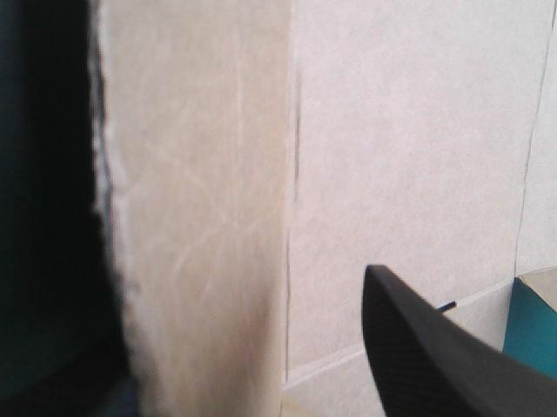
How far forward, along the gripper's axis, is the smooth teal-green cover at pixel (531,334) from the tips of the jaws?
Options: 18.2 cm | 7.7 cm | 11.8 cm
11.8 cm
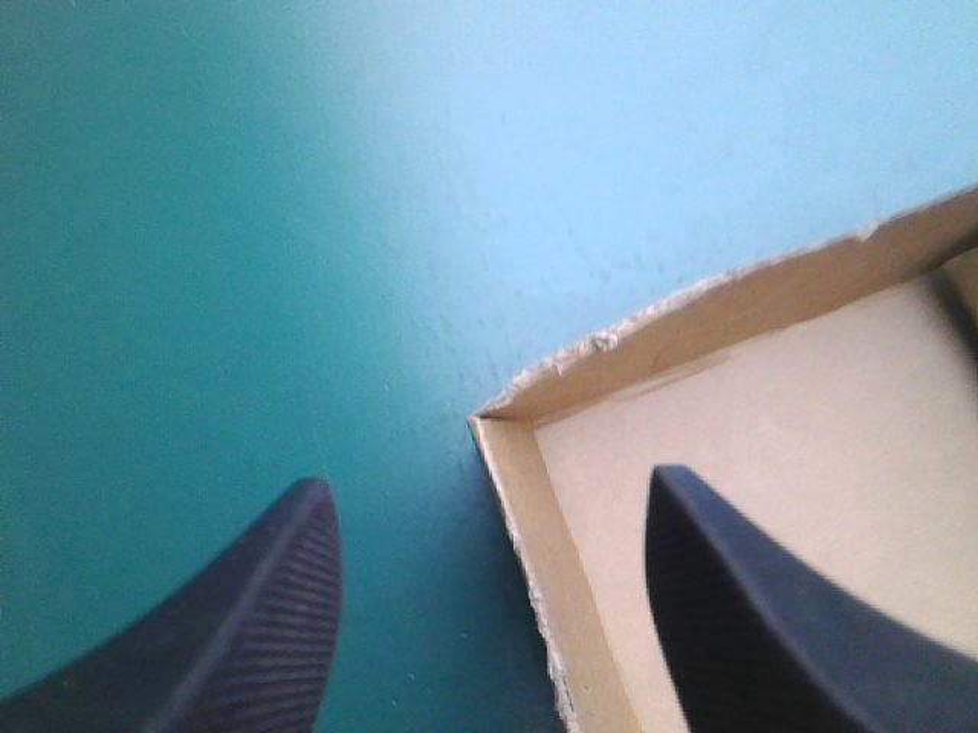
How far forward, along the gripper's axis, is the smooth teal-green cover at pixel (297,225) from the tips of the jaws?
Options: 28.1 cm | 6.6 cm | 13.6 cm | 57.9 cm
28.1 cm
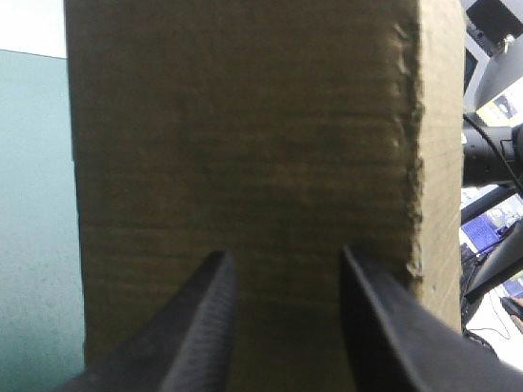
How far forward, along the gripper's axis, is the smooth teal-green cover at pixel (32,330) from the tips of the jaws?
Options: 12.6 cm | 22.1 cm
22.1 cm
